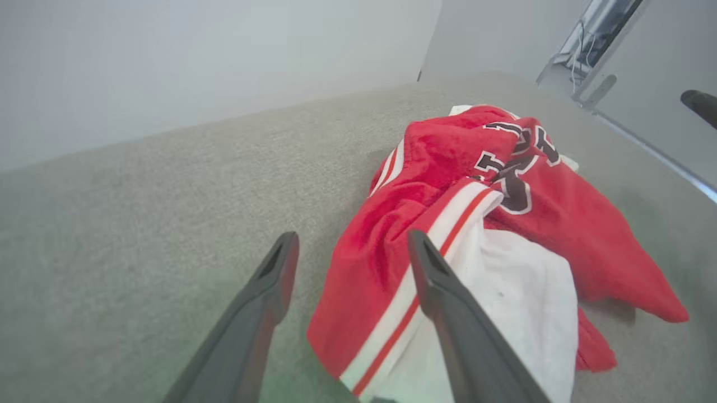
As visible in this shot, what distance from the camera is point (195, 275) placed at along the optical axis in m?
0.17

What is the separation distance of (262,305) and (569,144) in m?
0.44

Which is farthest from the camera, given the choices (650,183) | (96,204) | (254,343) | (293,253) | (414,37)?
(414,37)

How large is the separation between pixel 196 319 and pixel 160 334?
1.8 cm

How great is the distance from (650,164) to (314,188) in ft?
1.57

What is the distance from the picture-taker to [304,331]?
15.2cm

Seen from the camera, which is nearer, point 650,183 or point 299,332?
point 299,332

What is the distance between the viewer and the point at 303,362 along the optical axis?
5.57 inches

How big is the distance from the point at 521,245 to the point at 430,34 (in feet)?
1.72

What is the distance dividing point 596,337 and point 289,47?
17.87 inches

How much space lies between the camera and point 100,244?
0.17 m

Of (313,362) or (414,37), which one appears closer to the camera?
(313,362)

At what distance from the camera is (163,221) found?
7.46 inches

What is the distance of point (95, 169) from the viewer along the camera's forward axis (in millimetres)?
219

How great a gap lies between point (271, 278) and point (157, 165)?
0.21 m

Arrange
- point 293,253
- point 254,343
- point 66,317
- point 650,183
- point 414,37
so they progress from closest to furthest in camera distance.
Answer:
point 254,343 → point 293,253 → point 66,317 → point 650,183 → point 414,37

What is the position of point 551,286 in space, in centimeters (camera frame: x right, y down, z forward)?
(11.1, 5.2, 15.3)

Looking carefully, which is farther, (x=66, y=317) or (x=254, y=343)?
(x=66, y=317)

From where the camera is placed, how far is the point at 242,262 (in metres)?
0.17

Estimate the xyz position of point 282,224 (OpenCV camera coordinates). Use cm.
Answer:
(-5.3, 2.2, 20.0)

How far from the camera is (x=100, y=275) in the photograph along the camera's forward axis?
158mm

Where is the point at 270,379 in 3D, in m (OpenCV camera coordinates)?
(-0.042, 0.091, 0.134)

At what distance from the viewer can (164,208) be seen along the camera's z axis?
0.648ft
